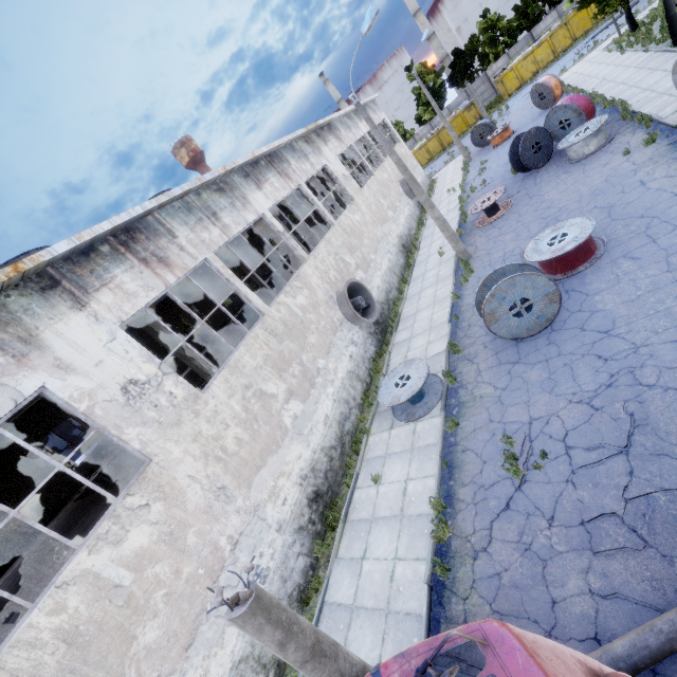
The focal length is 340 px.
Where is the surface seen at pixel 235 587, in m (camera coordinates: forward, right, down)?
(7.79, -2.37, 5.73)

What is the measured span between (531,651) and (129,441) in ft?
25.4

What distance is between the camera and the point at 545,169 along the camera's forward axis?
18.0 metres

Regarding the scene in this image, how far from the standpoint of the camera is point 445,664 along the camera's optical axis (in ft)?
19.2

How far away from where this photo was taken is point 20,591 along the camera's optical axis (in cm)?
1162

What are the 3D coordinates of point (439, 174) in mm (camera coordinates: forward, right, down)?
(36969, 11033, -17965)

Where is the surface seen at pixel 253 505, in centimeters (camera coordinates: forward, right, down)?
(884, -222, 435)

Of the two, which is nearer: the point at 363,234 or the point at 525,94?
the point at 363,234

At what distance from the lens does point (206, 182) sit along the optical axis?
1191cm

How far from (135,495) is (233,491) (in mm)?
2242

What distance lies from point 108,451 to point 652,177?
30.7 m

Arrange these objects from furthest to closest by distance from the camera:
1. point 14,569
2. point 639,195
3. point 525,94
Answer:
point 525,94
point 14,569
point 639,195

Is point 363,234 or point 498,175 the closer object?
point 363,234

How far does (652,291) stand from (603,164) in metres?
9.25

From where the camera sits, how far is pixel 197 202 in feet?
38.0

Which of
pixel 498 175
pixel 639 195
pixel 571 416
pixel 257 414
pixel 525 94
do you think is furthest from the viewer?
pixel 525 94

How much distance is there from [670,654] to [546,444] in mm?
3575

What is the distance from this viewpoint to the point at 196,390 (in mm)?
8953

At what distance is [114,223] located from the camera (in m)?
8.72

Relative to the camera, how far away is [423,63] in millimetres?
48625

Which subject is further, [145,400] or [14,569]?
[14,569]

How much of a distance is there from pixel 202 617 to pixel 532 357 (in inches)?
398

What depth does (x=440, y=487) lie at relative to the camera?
848 centimetres
